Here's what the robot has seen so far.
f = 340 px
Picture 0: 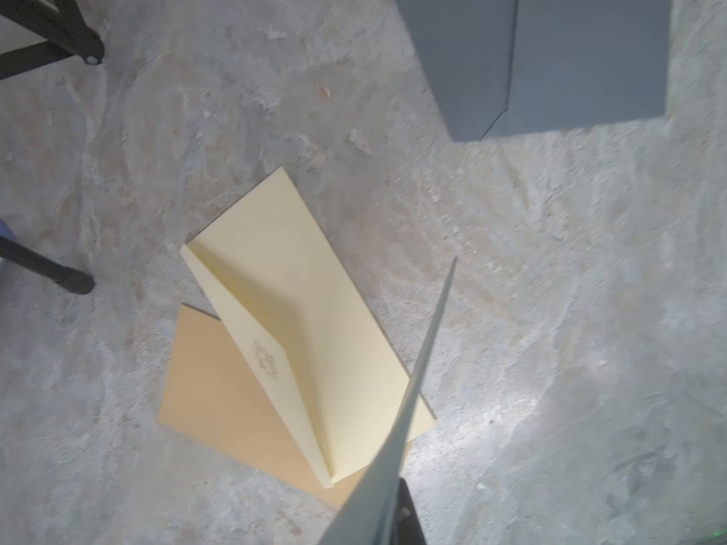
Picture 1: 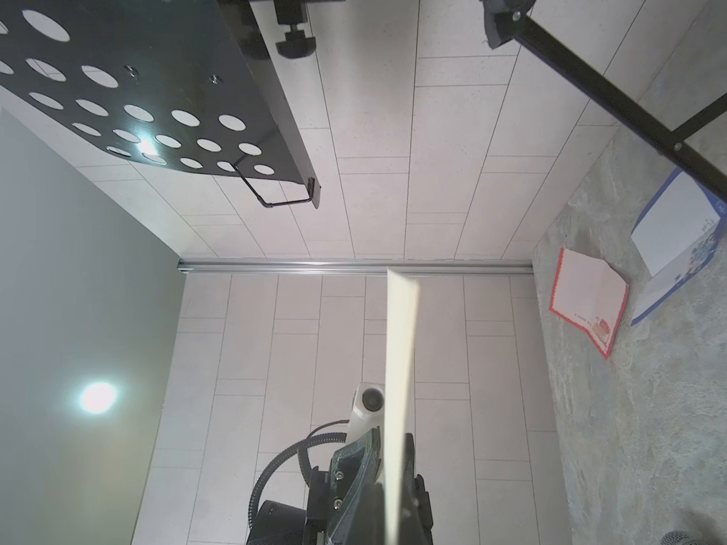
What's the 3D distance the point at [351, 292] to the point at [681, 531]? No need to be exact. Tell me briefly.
That's roughly 734mm.
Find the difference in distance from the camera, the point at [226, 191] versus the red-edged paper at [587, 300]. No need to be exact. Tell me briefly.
142mm.
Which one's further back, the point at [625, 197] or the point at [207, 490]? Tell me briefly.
The point at [207, 490] is further away.
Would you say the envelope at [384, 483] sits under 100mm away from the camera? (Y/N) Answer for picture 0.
Y
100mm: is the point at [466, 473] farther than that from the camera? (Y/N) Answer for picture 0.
Y
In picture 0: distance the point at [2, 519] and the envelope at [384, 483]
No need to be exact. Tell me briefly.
The distance is about 548mm.
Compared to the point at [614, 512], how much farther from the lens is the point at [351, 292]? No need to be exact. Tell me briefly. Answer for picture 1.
About 434mm further away.
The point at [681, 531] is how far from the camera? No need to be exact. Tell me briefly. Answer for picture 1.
Somewhere near 363mm.
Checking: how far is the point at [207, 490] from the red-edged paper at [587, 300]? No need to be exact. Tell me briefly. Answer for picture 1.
Roughly 900mm.
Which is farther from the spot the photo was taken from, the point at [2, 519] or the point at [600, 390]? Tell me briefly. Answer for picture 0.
It would be the point at [2, 519].
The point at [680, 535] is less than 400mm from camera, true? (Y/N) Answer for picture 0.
Y
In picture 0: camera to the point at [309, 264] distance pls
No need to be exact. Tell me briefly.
Roughly 269mm from the viewpoint.
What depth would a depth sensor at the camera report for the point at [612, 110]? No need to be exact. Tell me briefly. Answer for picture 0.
Approximately 215mm.
